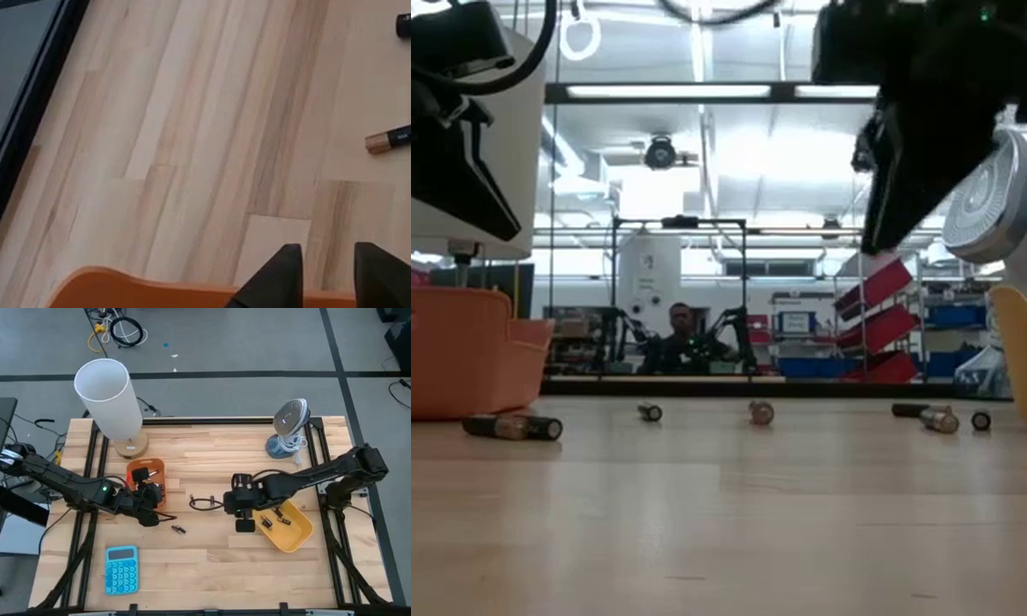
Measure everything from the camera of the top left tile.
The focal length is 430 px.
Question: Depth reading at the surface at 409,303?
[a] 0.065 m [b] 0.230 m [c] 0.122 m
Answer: [a] 0.065 m

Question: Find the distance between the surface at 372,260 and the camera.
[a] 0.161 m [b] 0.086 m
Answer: [b] 0.086 m

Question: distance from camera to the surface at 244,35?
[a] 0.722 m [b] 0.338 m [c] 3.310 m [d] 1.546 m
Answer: [b] 0.338 m

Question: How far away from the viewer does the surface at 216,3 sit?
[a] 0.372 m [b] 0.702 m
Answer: [a] 0.372 m

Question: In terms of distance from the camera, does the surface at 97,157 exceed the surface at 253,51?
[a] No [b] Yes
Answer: [b] Yes

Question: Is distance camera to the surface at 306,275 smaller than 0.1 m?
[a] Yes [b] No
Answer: [b] No

